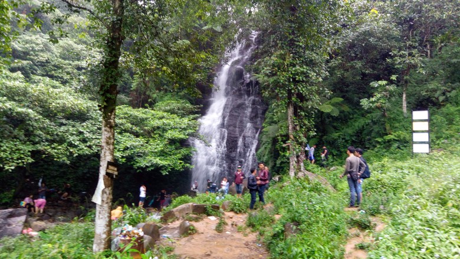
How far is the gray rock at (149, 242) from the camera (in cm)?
629.7
